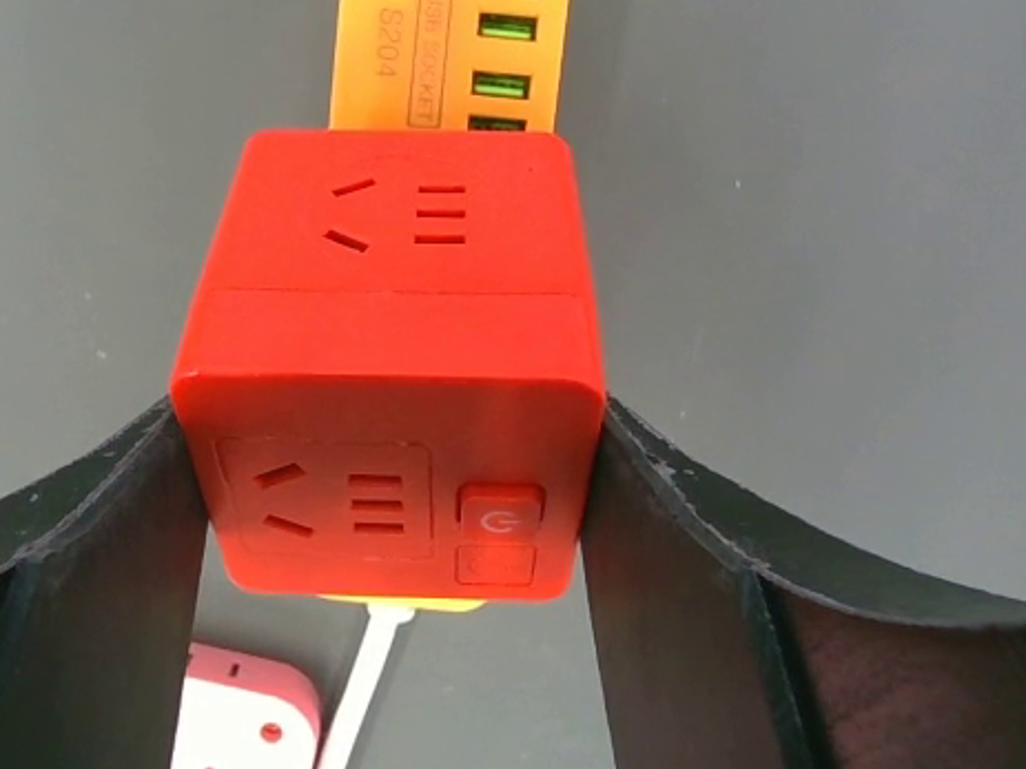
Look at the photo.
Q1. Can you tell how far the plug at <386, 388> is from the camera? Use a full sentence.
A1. Looking through the camera, the plug at <386, 388> is about 11.2 cm away.

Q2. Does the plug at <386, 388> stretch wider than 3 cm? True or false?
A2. true

